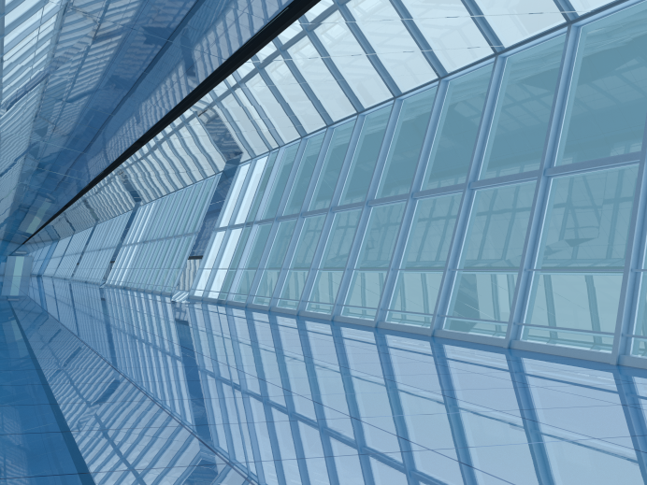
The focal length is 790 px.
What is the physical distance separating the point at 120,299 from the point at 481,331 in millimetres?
19397

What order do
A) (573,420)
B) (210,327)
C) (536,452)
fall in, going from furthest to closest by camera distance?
1. (210,327)
2. (573,420)
3. (536,452)

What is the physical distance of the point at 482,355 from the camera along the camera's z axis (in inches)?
374

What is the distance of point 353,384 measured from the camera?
6.76 m

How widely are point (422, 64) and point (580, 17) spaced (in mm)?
3015

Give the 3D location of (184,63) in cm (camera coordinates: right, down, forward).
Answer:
(-202, -252, 1132)

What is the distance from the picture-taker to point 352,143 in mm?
18651

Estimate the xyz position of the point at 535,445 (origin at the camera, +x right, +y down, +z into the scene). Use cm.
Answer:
(109, 99, 447)

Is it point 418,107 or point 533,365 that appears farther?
point 418,107

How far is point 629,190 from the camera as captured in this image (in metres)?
46.3

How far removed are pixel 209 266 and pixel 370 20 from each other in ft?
51.1

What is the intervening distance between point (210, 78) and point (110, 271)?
101 ft

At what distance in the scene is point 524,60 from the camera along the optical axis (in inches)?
1763

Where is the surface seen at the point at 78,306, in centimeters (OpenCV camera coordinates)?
(-571, 133, 2015)

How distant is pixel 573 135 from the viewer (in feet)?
148

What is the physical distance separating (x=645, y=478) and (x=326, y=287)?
31.8m

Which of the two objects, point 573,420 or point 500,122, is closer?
point 573,420

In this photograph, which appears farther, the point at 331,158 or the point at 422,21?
the point at 331,158

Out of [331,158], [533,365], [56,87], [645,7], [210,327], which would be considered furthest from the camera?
[645,7]

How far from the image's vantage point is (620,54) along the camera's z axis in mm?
47627

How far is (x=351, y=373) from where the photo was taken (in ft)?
24.7

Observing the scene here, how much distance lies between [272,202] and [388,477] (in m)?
37.4

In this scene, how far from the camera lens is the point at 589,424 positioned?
5113mm
